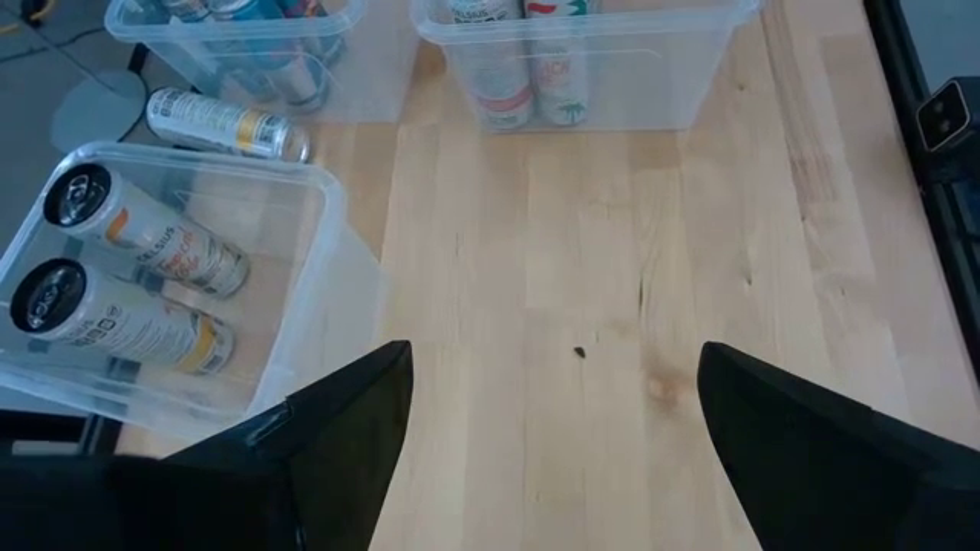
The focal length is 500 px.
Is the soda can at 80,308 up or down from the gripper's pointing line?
down
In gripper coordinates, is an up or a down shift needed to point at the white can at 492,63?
up
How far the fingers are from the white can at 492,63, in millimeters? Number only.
351
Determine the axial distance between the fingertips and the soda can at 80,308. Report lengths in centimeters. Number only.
20.0
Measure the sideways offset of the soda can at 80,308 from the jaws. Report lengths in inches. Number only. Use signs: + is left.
11.2
